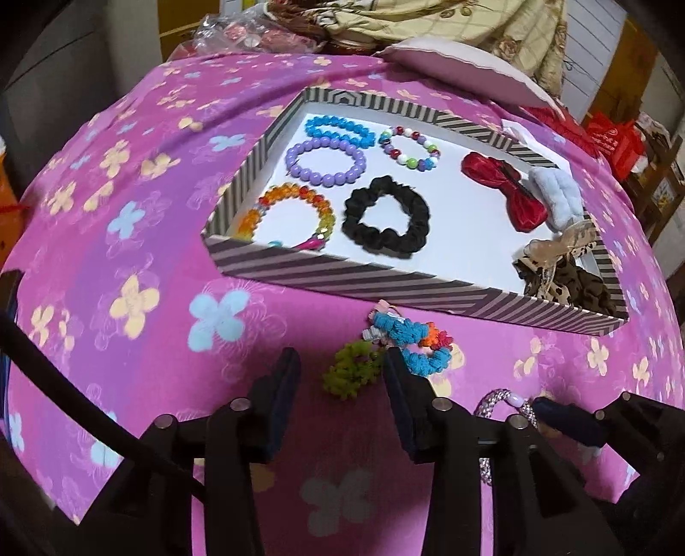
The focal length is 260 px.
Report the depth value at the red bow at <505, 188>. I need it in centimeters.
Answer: Maybe 21.9 cm.
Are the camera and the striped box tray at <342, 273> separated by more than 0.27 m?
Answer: nope
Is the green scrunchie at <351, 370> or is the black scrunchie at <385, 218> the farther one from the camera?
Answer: The black scrunchie sits farther back.
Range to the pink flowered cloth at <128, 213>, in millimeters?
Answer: It's about 162 mm away.
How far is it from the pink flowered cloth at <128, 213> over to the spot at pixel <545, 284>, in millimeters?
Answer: roughly 337 mm
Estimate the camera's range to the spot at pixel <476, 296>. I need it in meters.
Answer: 0.125 m from the camera.
